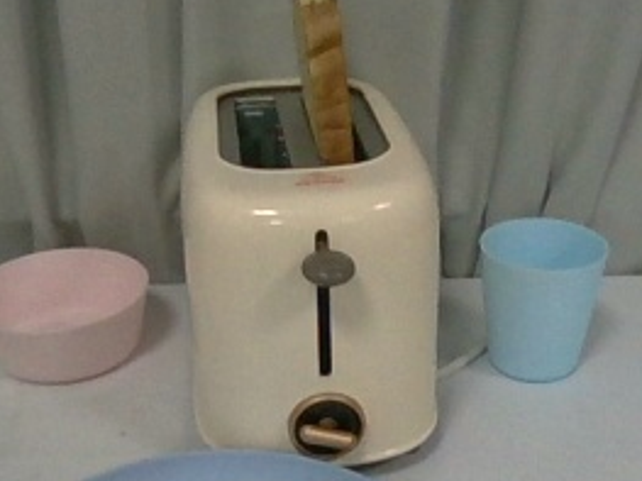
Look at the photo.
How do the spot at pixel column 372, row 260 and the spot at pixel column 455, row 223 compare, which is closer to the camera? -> The spot at pixel column 372, row 260.
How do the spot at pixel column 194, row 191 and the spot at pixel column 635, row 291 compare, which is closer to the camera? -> The spot at pixel column 194, row 191.
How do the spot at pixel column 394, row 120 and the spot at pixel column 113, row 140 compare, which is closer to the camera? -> The spot at pixel column 394, row 120.
